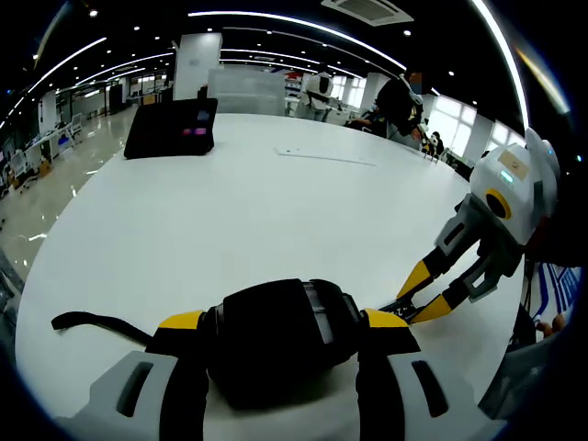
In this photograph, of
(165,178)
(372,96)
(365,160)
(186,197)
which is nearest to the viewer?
(186,197)

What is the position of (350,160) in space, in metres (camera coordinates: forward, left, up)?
(0.516, -0.175, 0.183)

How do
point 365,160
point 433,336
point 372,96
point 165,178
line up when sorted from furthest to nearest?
1. point 372,96
2. point 365,160
3. point 165,178
4. point 433,336

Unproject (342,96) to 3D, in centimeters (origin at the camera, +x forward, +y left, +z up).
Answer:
(536.1, -178.9, 429.3)

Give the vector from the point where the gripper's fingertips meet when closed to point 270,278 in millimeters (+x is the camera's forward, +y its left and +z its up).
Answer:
(65, 21, 6)

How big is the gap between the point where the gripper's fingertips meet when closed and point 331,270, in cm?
9.5

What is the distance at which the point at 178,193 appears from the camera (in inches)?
10.18

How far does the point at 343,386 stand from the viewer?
4.26 inches

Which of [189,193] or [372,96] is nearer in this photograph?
[189,193]

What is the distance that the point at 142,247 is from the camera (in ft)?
0.562

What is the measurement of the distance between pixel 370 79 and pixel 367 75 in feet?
0.874

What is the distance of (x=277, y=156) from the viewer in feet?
1.408

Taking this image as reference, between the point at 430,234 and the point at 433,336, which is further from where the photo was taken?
the point at 430,234

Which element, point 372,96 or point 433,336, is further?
point 372,96

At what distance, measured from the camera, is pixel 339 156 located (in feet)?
1.706

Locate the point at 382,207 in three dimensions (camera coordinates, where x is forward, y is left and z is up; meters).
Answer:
(0.334, -0.175, 0.032)

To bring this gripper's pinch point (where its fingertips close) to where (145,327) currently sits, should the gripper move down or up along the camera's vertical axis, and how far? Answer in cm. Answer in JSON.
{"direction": "down", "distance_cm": 2.7}

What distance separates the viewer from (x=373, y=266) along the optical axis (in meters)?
0.213

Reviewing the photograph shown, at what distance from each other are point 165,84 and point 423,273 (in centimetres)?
569.2

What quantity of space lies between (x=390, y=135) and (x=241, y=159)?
1.276 m

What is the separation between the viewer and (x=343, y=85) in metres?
5.278

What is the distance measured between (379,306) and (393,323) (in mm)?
103

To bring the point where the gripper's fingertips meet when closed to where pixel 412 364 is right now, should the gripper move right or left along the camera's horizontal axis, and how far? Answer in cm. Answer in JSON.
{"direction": "right", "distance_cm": 4.4}

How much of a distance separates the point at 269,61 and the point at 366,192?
6.848 meters

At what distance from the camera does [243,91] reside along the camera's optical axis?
858 mm

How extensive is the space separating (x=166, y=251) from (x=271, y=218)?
0.136 m

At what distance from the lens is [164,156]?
0.357 metres
